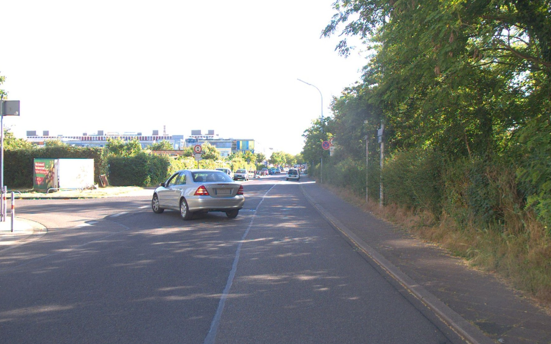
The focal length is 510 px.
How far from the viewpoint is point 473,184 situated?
9.69m

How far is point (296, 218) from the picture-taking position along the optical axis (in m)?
14.7

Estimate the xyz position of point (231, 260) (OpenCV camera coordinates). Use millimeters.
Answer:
(-689, 1337, 8082)

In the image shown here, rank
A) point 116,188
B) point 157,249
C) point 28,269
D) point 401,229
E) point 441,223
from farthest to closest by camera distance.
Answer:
1. point 116,188
2. point 401,229
3. point 441,223
4. point 157,249
5. point 28,269

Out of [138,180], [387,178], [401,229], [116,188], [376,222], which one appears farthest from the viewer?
[138,180]

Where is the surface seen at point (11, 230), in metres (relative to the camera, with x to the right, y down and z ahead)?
(-6.48, 1.37, 12.56)

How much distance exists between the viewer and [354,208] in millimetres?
17343

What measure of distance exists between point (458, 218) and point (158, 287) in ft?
21.3

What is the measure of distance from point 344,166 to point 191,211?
13716 millimetres

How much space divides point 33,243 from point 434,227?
8194 millimetres

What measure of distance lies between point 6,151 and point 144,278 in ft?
105

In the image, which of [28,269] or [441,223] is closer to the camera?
[28,269]

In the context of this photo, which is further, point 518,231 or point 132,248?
point 132,248

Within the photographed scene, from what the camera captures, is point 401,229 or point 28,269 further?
point 401,229

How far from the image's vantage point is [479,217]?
9.22 meters

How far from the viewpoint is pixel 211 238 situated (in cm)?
1054

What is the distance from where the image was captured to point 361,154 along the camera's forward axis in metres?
24.6

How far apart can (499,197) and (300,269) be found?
3.69 meters

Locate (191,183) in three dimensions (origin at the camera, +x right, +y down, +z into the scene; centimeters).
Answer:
(-238, 32, 1449)

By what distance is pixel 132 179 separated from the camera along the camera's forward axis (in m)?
36.9

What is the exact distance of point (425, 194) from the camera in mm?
12016

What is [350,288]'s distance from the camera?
252 inches

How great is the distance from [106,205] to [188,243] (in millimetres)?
10933
